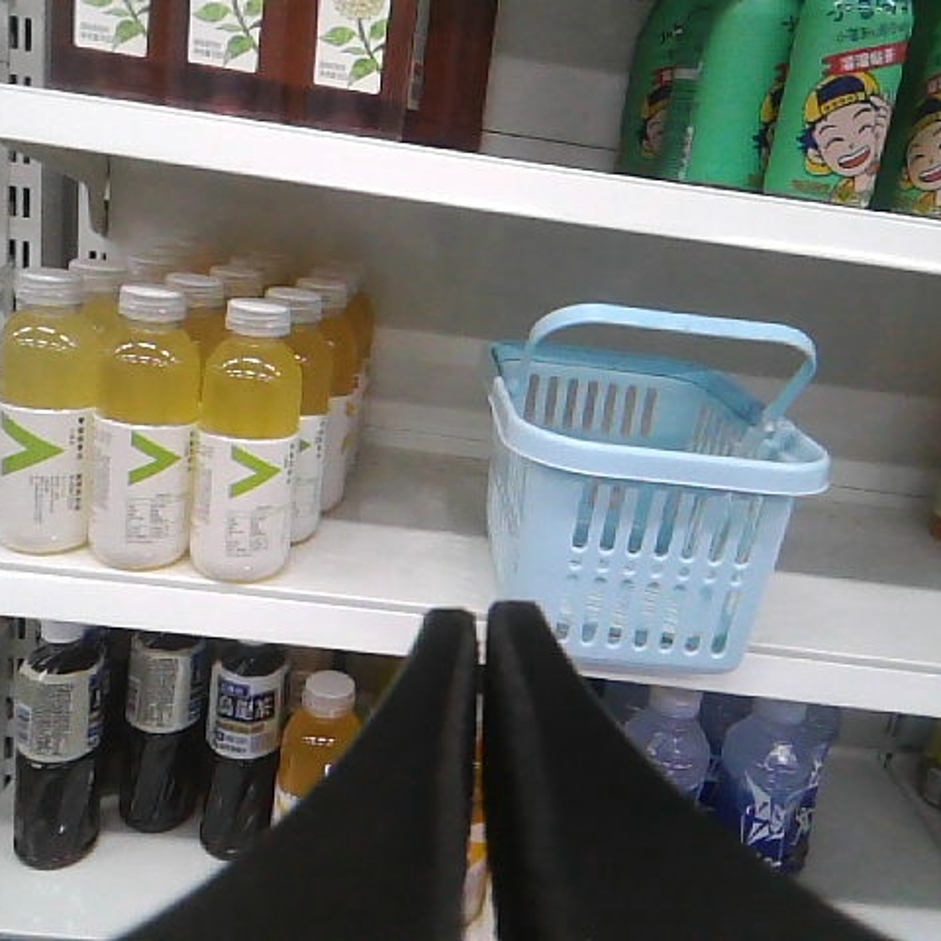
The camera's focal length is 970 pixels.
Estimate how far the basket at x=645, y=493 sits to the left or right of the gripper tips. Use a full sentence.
To be in line with the basket at x=645, y=493, the fingertips should slide 10.2 centimetres right.
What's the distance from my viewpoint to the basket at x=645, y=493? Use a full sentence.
The camera's distance to the basket at x=645, y=493 comes out to 55.8 centimetres.
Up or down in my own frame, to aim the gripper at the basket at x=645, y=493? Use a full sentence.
In the tool frame, the vertical direction toward the basket at x=645, y=493 is down.
